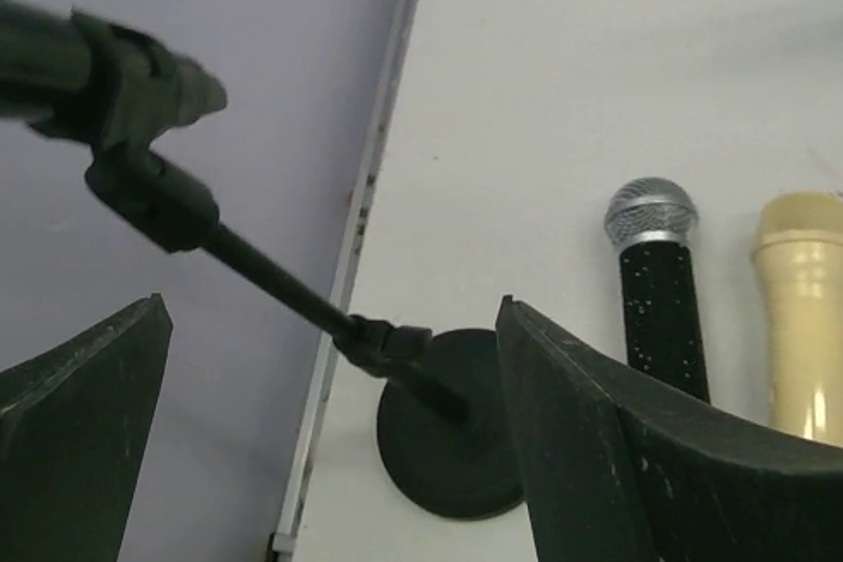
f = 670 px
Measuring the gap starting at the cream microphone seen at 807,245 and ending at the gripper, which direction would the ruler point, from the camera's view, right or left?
left

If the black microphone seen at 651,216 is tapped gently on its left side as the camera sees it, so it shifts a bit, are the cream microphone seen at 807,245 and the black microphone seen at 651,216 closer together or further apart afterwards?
closer together

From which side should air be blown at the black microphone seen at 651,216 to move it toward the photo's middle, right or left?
right

